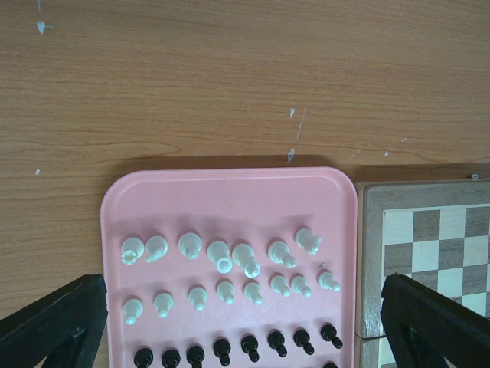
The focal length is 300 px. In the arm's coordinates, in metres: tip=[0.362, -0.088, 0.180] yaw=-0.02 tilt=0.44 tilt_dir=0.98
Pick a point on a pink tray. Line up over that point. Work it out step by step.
Pink tray: pixel (256, 207)
Going straight down, the gripper lands at: (196, 214)
Error right in the image: about 0.052 m
Error up in the image: about 0.004 m
Image right, in the arm's axes = (cos(yaw), sin(yaw)) = (cos(-0.02), sin(-0.02)) = (1.000, -0.020)
Image up, in the arm's axes = (-sin(yaw), cos(yaw)) = (0.020, 1.000)
Move = error right * image right + error up * image up = 0.052 * (1.000, -0.020) + 0.004 * (0.020, 1.000) = (0.052, 0.003) m
Goal = tip + move = (0.362, -0.088) + (0.052, 0.003) = (0.414, -0.085) m
Distance to move = sqrt(0.052^2 + 0.003^2) = 0.052 m
Lined up already (within 0.02 m)? 0.052 >= 0.02, so no
